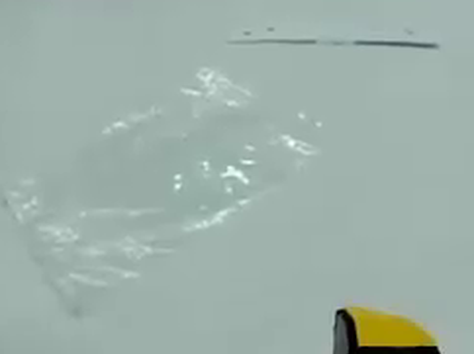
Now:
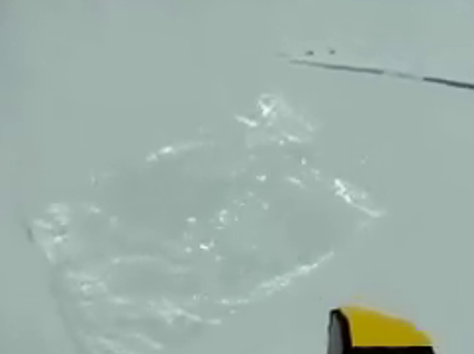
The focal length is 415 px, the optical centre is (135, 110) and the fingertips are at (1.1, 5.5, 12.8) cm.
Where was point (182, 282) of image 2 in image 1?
[142, 222]
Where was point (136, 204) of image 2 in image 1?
[97, 170]
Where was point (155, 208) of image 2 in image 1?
[114, 171]
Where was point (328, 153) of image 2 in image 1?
[270, 113]
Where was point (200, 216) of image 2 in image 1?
[154, 171]
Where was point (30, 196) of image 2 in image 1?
[2, 176]
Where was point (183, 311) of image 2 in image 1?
[145, 246]
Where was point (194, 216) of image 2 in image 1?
[149, 172]
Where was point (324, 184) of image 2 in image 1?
[267, 137]
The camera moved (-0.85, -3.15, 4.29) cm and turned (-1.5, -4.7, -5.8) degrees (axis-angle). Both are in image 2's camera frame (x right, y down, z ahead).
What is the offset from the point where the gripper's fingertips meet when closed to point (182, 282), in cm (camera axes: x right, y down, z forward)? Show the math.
In image 1: (142, 222)
Lens distortion: too large to triangulate
Depth ~ 23.5 cm
Right of the camera ~ 2.9 cm
Down from the camera ~ 10.5 cm
Offset = (right, down, depth) - fingertips = (2.9, 10.5, 23.5) - (1.1, 5.5, 12.8) = (1.8, 5.0, 10.7) cm
Between the fingers? no
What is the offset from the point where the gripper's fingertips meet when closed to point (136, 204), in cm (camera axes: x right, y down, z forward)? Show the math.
In image 1: (97, 170)
Lens distortion: small
Without the rotation = (97, 170) rotated by (1.5, 4.7, 5.8) degrees = (126, 156)
Disparity in y = 156 - 204 = -48 px
Pixels from centre = 156 - 110 = 46 px
Depth = (focal length * move down - pixels from centre * move ahead) / disparity = (415 * (-3.15) - 46 * 4.29) / (-48) = (-1307.25 - 197.34) / (-48) = -1504.59 / (-48) = 31.3 cm
Right of the camera ~ 0.1 cm
Down from the camera ~ 7.3 cm
Offset = (right, down, depth) - fingertips = (0.1, 7.3, 31.3) - (1.1, 5.5, 12.8) = (-1.0, 1.8, 18.5) cm
Between the fingers? no
